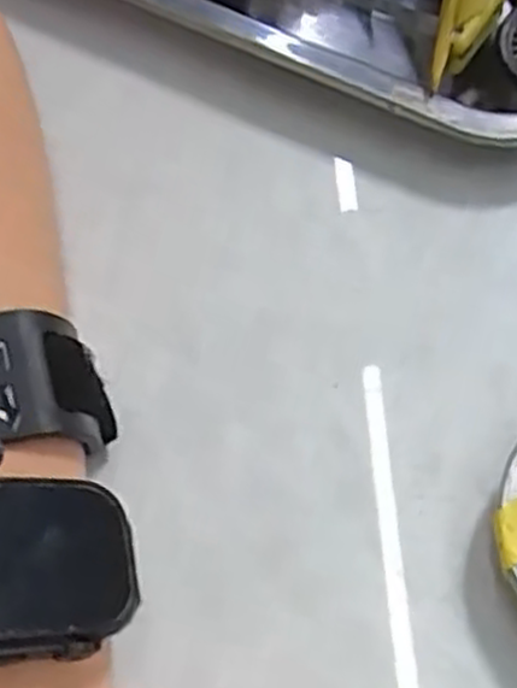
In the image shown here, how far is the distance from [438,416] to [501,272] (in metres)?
0.056

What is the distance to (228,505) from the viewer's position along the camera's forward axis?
0.267 m

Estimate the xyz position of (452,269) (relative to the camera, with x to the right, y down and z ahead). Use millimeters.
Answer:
(64, -24, 296)

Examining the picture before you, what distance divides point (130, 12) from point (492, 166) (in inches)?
5.56

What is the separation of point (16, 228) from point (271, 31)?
0.114 meters

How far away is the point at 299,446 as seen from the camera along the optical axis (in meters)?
0.273

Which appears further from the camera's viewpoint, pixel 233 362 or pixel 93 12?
pixel 93 12

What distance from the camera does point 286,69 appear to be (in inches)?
12.70

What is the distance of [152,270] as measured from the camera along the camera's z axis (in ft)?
1.024

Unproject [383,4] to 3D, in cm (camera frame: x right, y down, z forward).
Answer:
(4.8, -12.5, 34.7)

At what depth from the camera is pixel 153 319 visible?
300 millimetres

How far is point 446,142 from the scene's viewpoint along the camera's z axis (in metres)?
0.304

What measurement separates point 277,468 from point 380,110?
12.7 centimetres

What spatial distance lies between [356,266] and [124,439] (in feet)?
0.309

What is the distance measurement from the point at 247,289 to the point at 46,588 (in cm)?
12.7

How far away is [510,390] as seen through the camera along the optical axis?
27.6cm

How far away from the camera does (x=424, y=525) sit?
25.7cm

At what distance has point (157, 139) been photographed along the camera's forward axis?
33.6cm

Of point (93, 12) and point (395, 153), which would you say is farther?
point (93, 12)

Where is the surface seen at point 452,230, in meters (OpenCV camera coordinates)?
(0.065, -0.037, 0.301)
